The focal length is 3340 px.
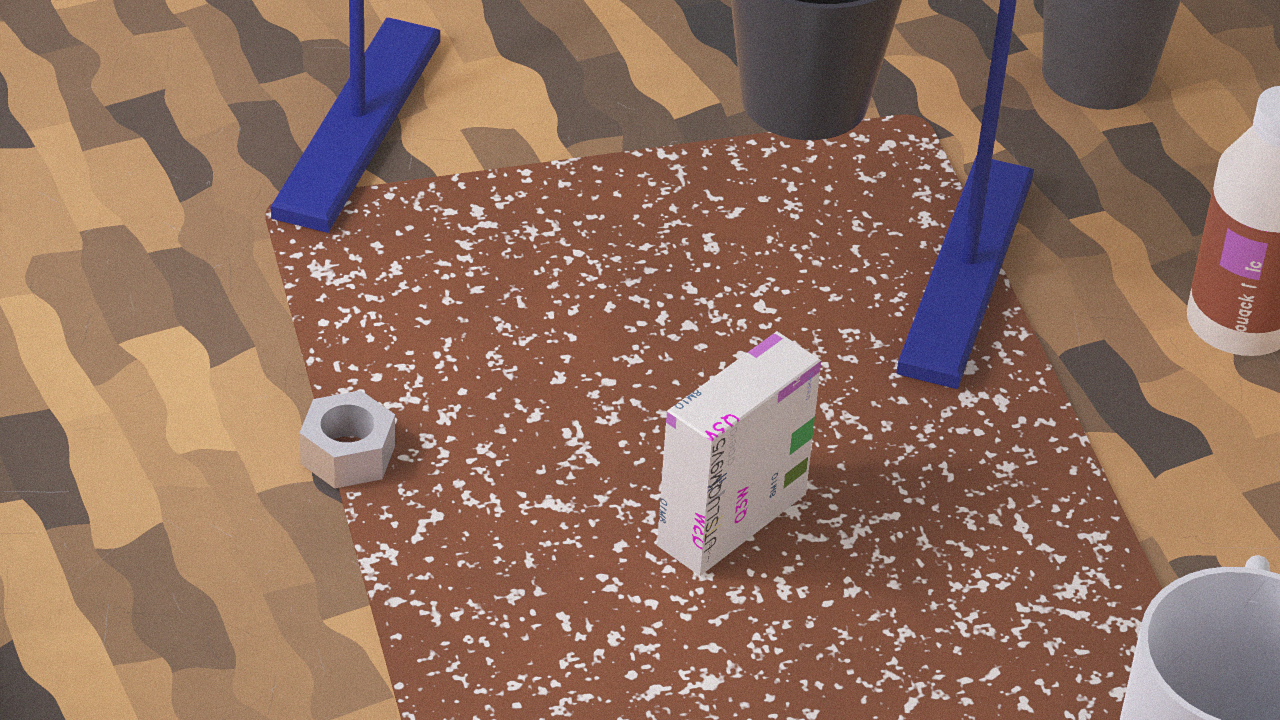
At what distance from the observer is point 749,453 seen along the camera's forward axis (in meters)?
1.46

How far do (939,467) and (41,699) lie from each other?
42.1cm

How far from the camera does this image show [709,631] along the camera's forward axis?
145.9 centimetres

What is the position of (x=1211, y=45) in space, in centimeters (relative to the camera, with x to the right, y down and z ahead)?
(30.4, -16.7, 177.9)

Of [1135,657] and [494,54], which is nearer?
[1135,657]

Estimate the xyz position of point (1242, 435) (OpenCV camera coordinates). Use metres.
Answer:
(0.282, 0.035, 1.566)

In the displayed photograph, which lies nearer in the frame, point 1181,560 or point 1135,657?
point 1135,657

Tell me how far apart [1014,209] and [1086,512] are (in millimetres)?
196

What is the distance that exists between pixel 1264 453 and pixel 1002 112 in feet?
0.87

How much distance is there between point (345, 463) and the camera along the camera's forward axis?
1.50m

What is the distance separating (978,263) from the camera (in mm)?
1624

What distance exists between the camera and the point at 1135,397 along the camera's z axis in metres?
1.58

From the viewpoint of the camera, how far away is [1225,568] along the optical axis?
4.462 feet

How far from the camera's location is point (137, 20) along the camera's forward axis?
175.2cm

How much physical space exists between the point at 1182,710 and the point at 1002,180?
0.43 m

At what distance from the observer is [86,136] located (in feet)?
5.52

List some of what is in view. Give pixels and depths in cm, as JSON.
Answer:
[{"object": "nut", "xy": [342, 423], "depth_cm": 152.9}, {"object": "mug", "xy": [1210, 648], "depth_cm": 139.1}]

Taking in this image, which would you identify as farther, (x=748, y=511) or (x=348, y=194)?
(x=348, y=194)
